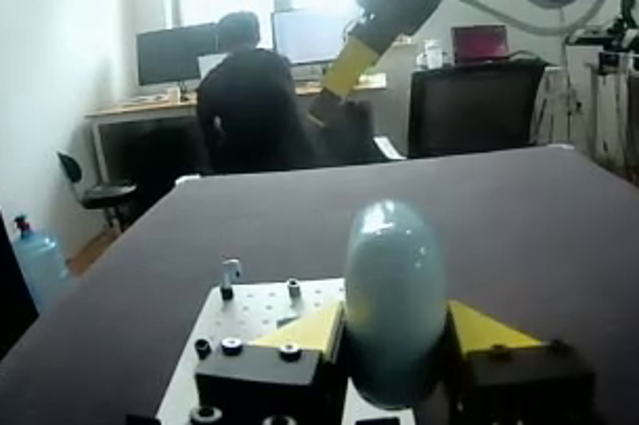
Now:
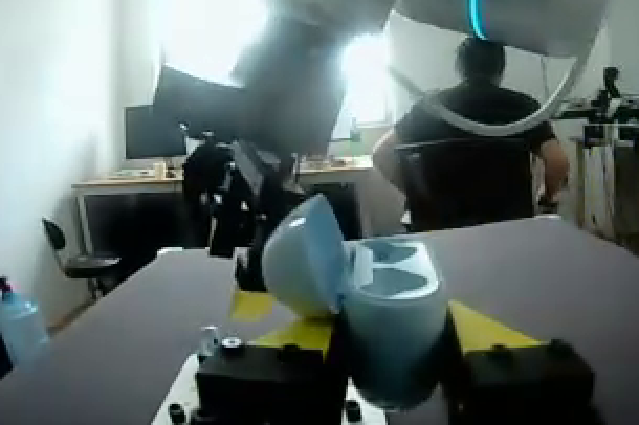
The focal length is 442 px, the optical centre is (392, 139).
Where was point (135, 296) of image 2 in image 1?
[153, 230]
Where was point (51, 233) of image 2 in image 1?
[67, 166]
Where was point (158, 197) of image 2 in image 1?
[172, 122]
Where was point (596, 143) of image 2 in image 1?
[610, 71]
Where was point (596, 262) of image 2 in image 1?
[603, 201]
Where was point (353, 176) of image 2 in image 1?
[367, 95]
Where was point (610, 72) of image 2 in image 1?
[627, 1]
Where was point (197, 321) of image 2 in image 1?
[218, 252]
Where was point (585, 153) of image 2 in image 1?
[599, 80]
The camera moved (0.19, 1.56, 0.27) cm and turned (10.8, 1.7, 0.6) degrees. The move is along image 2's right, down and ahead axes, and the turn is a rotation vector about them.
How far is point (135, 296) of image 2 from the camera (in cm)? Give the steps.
Match in image 1: (153, 230)
Lens distortion: too large to triangulate
Depth by eye ~ 46.5 cm
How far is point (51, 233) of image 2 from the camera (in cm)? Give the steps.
Match in image 1: (67, 166)
Lens distortion: too large to triangulate
Depth by eye ~ 140.3 cm
